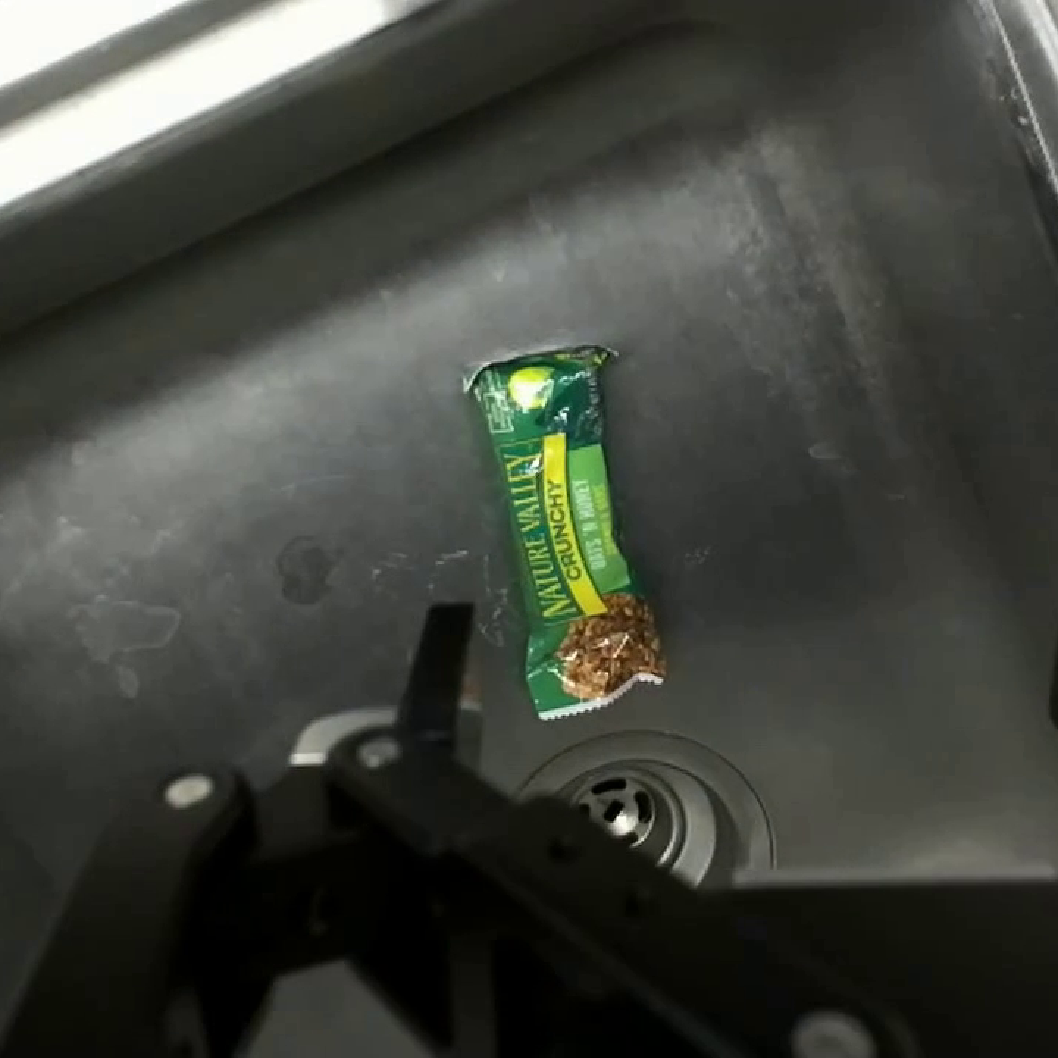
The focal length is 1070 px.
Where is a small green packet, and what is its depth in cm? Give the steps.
Location: (591, 656)
Endpoints: (537, 353), (606, 702)
Apparent size = √((606 − 537)² + (702 − 353)²) = 356 px
Physical size ≈ 12.8 cm
Distance from the camera = focal length × physical size / apparent size = 1070 × 12.8 / 356 = 38.5 cm
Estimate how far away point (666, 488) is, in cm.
39.6
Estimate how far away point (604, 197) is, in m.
0.374
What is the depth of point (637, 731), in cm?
41.5
